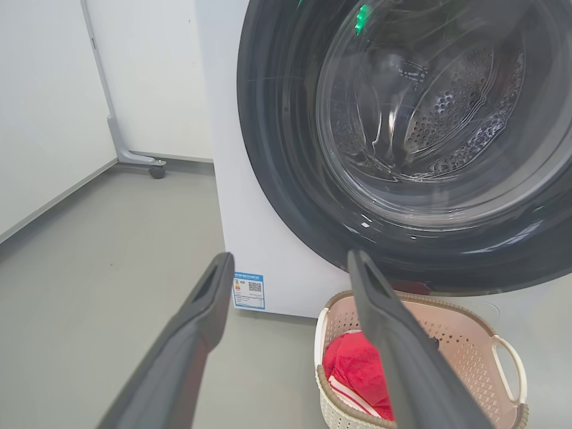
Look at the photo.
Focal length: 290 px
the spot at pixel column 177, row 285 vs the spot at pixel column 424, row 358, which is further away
spot at pixel column 177, row 285
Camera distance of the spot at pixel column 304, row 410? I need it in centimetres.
45.7
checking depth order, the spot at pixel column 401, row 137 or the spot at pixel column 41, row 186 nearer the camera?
spot at pixel column 401, row 137
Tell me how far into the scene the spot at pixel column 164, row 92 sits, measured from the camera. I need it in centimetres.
94.2
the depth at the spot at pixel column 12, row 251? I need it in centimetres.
73.7
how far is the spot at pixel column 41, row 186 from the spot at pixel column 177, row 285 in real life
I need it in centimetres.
50.4
